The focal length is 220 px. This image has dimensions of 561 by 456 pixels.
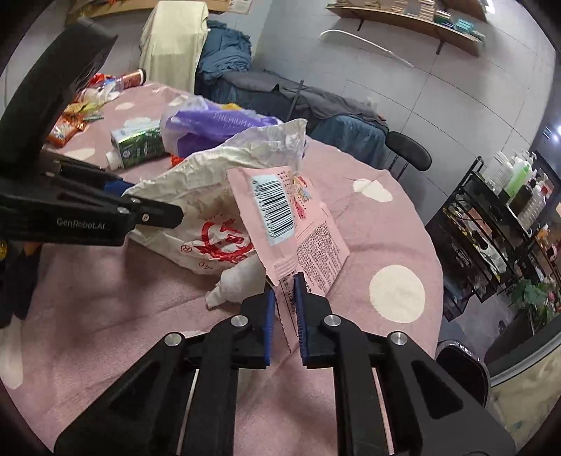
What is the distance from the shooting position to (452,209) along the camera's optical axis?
0.53 m

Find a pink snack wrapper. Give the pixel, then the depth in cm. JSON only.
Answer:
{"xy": [288, 217], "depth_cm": 13.5}

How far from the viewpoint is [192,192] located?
144mm

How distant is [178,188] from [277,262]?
0.09 m

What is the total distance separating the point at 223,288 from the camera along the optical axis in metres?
0.14

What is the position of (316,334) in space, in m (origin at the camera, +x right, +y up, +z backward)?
(0.012, -0.041, -0.075)

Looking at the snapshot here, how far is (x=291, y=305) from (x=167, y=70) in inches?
64.65

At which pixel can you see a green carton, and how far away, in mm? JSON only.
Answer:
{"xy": [139, 143], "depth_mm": 227}

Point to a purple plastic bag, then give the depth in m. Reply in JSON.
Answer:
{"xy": [214, 122], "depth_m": 0.170}

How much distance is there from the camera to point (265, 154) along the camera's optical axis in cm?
14.6

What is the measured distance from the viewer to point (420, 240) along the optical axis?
0.844 ft

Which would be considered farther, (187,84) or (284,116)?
(187,84)

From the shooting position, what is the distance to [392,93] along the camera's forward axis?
3.546ft

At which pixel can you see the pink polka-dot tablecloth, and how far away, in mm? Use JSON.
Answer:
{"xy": [396, 224], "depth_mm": 254}

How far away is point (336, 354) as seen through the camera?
0.210 ft

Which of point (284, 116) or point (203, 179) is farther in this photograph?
point (284, 116)

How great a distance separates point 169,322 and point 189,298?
0.03 m

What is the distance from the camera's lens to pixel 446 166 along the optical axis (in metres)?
0.94

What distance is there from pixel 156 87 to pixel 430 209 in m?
1.53

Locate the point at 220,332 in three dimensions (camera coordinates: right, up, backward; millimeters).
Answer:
(-24, -39, -71)

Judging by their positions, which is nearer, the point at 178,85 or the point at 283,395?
the point at 283,395

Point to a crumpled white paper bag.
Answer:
(210, 196)
